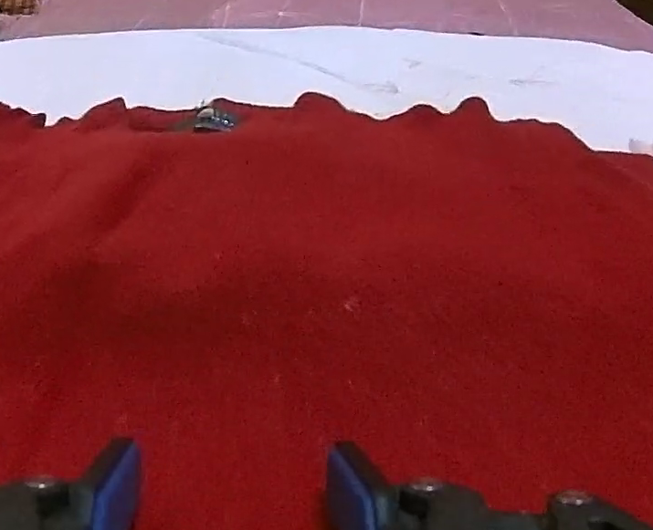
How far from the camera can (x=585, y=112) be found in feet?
1.305

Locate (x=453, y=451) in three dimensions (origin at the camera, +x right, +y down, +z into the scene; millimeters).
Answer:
(32, 45, 160)

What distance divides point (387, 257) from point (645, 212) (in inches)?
4.55

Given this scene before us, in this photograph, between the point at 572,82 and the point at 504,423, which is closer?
the point at 504,423

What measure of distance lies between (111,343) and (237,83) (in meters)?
0.265

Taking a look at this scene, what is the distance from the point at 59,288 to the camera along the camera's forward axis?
21.6 centimetres

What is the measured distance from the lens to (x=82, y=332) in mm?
205

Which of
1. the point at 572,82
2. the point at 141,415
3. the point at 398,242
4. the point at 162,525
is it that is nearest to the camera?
the point at 162,525

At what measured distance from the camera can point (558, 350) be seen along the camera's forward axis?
0.189 meters

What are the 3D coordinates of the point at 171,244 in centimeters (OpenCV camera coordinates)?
(-5.5, -0.8, 23.9)

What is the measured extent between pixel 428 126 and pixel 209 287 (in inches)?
6.14

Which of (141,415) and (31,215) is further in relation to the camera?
(31,215)

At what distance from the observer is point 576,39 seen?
3.933ft

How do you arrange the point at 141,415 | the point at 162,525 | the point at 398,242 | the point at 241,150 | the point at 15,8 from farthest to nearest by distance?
the point at 15,8
the point at 241,150
the point at 398,242
the point at 141,415
the point at 162,525

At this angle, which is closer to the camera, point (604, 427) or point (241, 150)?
point (604, 427)

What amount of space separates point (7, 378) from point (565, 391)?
0.157 meters

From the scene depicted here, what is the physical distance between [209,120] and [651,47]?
3.818 ft

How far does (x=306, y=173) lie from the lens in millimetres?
282

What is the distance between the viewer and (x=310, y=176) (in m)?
0.280

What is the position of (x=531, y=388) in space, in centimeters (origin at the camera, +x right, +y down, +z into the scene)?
(5.6, 3.3, 17.7)

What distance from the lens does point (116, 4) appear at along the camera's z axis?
1657mm

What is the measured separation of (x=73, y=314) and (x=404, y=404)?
111mm

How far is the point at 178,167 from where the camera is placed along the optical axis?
0.929 ft
